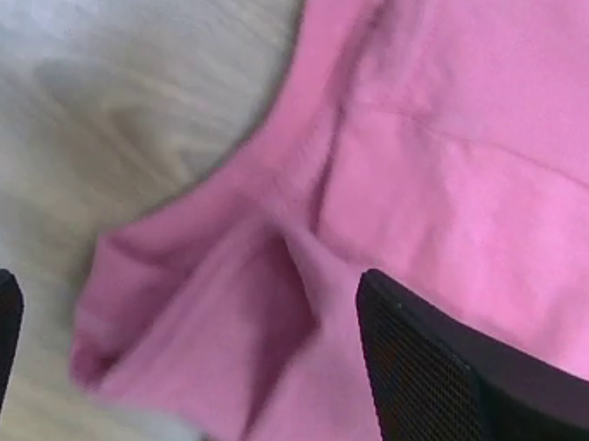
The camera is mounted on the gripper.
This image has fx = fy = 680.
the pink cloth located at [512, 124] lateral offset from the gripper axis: right: 10.6 centimetres
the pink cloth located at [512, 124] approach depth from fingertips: 8.0 centimetres
